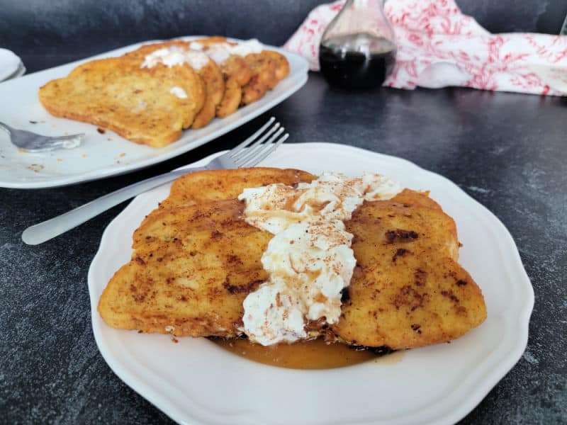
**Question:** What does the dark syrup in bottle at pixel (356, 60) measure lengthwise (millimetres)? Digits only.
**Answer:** 69

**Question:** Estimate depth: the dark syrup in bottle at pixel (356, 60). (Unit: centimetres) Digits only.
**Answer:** 59.2

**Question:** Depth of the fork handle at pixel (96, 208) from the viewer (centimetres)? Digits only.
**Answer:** 37.3

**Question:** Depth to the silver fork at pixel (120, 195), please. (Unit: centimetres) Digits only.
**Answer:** 38.0

